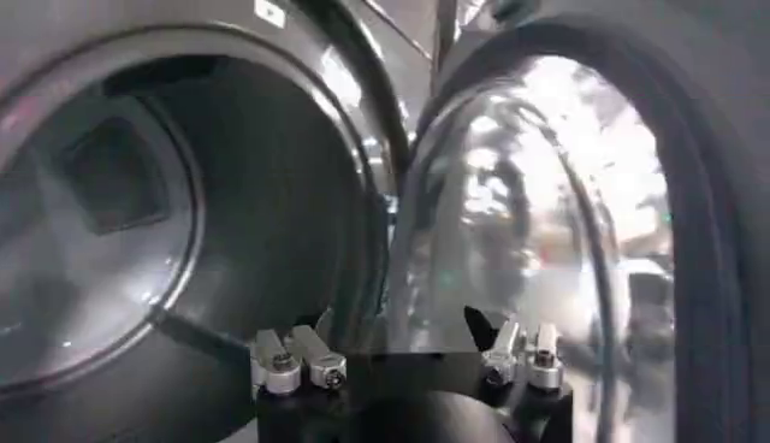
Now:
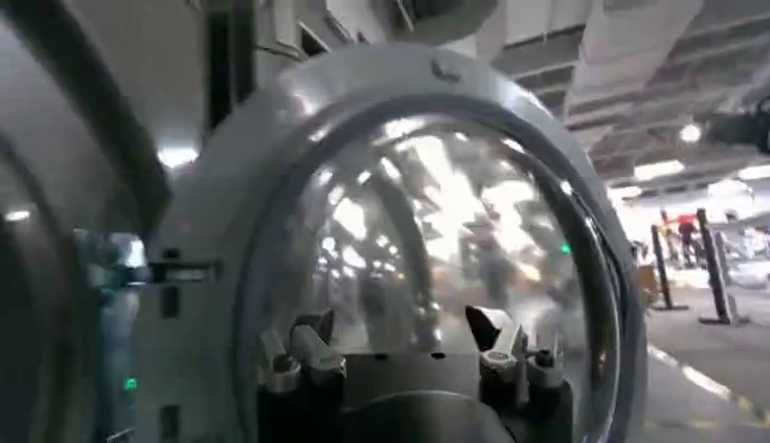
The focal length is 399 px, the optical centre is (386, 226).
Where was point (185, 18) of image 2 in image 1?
[429, 68]
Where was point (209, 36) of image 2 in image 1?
[437, 73]
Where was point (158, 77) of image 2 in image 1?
[415, 110]
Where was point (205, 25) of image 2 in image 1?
[436, 67]
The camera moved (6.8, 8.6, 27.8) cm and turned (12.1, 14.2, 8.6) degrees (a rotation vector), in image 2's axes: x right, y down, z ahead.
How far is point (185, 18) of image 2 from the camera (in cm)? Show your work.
Same point in image 1: (429, 68)
Lens distortion: small
Without the rotation = (429, 68) rotated by (-12.1, -14.2, -8.6) degrees = (313, 161)
Parallax in y = 161 − 18 = 143 px
Pixels from centre = 161 − 226 = -65 px
Depth = (focal length × move down − pixels from centre × move ahead) ÷ parallax = (399 × 8.6 − (-65) × 27.8) ÷ 143 = (3431.4 − (-1807)) ÷ 143 = 5238.4 ÷ 143 = 36.6 cm
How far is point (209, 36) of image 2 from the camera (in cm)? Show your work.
Same point in image 1: (437, 73)
Lens distortion: small
Without the rotation = (437, 73) rotated by (-12.1, -14.2, -8.6) degrees = (321, 165)
Parallax in y = 165 − 36 = 129 px
Pixels from centre = 165 − 226 = -61 px
Depth = (focal length × move down − pixels from centre × move ahead) ÷ parallax = (399 × 8.6 − (-61) × 27.8) ÷ 129 = (3431.4 − (-1695.8)) ÷ 129 = 5127.2 ÷ 129 = 39.7 cm
